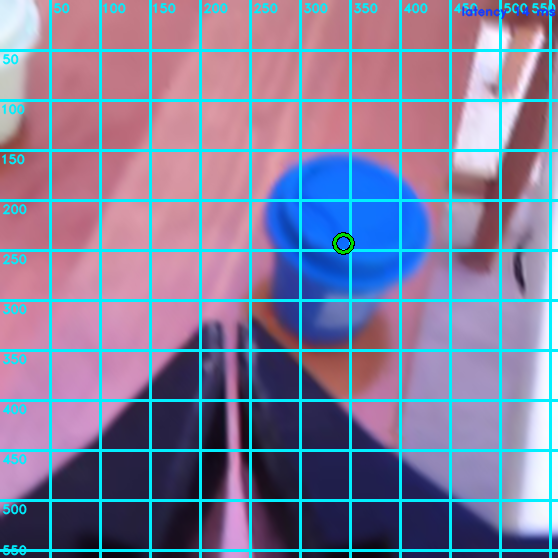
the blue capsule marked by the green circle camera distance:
8 inches
